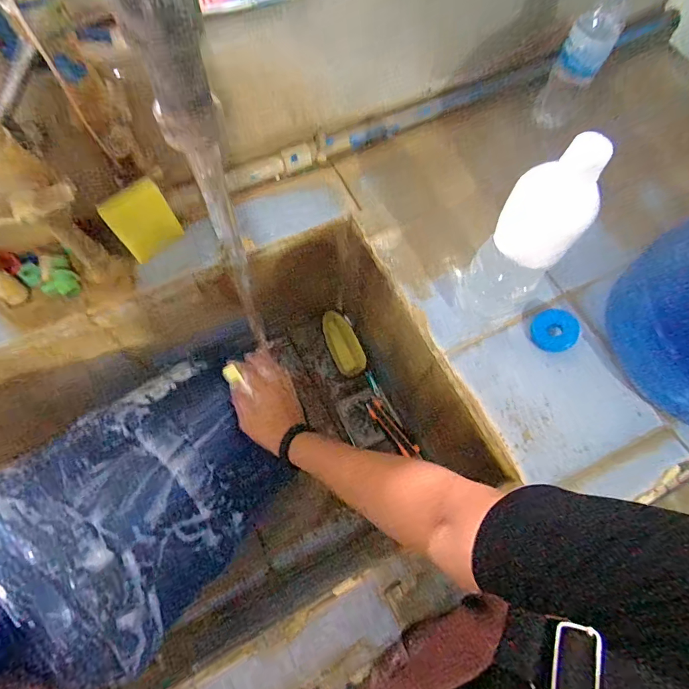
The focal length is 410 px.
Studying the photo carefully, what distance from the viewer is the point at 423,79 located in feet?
2.10

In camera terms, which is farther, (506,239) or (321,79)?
(321,79)

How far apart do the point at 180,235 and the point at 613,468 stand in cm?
62.4

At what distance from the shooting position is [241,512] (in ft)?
1.64

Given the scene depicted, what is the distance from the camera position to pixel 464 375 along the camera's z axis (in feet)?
1.72

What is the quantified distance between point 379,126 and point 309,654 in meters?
0.69

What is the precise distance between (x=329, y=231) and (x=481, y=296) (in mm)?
252

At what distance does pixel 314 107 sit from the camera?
583 millimetres

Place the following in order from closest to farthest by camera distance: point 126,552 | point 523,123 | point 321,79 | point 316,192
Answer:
point 126,552
point 321,79
point 316,192
point 523,123

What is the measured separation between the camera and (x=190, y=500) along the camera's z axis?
1.436 feet

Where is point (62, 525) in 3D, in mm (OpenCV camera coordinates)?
(-240, 154, 351)

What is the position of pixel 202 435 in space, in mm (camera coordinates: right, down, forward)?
(-164, 106, 478)

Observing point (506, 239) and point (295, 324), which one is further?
point (295, 324)

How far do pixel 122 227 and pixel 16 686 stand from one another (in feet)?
1.53

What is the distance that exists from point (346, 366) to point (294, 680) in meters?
0.47

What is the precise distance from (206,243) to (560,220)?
454mm

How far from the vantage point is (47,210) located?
0.38 metres

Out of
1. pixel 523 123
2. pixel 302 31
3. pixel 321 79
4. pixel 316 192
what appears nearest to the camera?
pixel 302 31

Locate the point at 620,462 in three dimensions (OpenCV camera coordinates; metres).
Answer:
(0.328, 0.141, 0.490)

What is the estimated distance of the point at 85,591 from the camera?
0.35 meters

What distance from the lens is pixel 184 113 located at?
0.650 ft

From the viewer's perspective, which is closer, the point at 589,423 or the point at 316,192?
the point at 589,423

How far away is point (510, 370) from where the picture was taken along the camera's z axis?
53.0cm
